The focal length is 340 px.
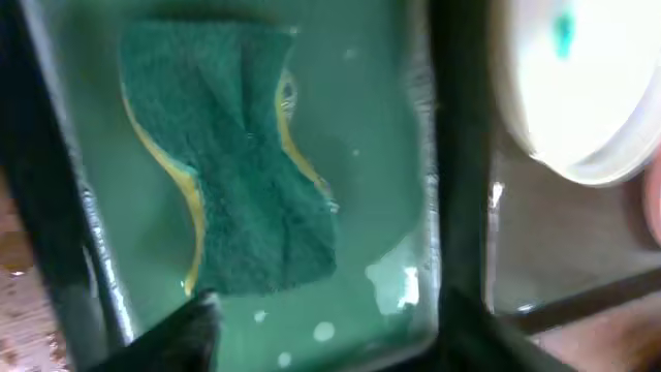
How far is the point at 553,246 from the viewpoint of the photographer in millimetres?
252

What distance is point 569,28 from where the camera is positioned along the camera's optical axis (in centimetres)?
21.5

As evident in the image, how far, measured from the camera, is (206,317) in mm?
85

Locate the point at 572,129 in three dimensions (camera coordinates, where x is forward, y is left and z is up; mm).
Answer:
(232, -167, 39)

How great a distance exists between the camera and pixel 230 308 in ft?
0.572

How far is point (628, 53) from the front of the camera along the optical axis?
236mm

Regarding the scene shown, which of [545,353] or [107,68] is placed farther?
[107,68]

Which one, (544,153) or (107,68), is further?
(544,153)

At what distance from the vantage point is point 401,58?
0.180m

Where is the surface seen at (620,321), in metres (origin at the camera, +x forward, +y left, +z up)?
(0.300, -0.259, -0.123)

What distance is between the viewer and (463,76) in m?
0.185

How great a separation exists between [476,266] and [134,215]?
0.185m

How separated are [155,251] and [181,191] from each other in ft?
0.102

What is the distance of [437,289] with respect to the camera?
214 mm

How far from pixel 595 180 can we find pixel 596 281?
101 millimetres

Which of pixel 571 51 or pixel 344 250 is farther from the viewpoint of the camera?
pixel 571 51

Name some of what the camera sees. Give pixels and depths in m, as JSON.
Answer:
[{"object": "plate", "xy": [577, 84], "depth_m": 0.227}, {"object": "sponge", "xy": [232, 177], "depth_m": 0.145}, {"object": "basin", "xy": [397, 186], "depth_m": 0.194}]

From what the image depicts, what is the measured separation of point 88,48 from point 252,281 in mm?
119
